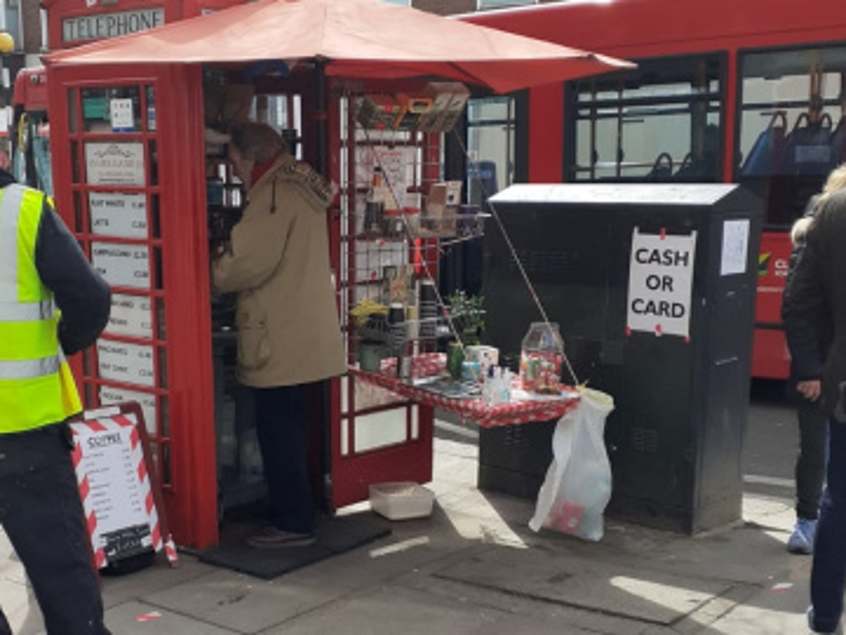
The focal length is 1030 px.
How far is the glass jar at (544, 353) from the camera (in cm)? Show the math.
Edge pixels: (545, 321), (538, 392)
Real span ≈ 34.8 cm
Span in pixels = √((545 - 538)² + (392 - 321)²) = 71 px
Distance = focal length × real span / span in pixels = 1030 × 34.8 / 71 = 504.8 cm
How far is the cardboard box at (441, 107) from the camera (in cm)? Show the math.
Edge pixels: (418, 130), (466, 87)
Real span ≈ 34.3 cm
Span in pixels = √((466 - 418)² + (130 - 87)²) = 64 px
Distance = focal length × real span / span in pixels = 1030 × 34.3 / 64 = 552.0 cm
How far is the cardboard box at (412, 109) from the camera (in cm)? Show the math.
Edge pixels: (395, 98), (432, 98)
Real span ≈ 19.4 cm
Span in pixels = 432 - 395 = 37 px
Distance = focal length × real span / span in pixels = 1030 × 19.4 / 37 = 540.1 cm
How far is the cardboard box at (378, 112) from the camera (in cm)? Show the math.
Edge pixels: (356, 112), (406, 112)
Real span ≈ 25.5 cm
Span in pixels = 406 - 356 = 50 px
Distance = focal length × real span / span in pixels = 1030 × 25.5 / 50 = 525.3 cm
